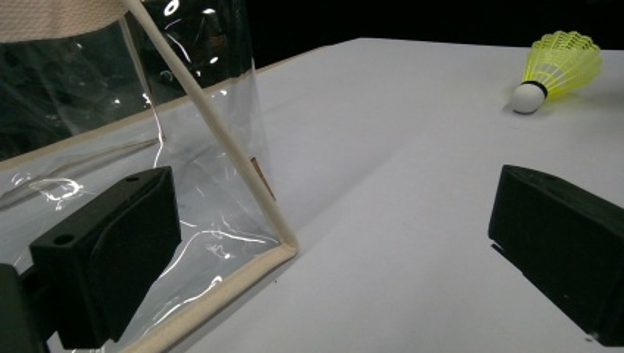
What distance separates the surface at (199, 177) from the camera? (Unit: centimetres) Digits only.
27.7
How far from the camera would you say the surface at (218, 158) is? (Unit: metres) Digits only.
0.301
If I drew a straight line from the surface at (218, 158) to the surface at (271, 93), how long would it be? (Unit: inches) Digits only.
6.6
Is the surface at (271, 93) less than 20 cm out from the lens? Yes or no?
No.
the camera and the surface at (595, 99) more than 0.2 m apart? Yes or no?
Yes.
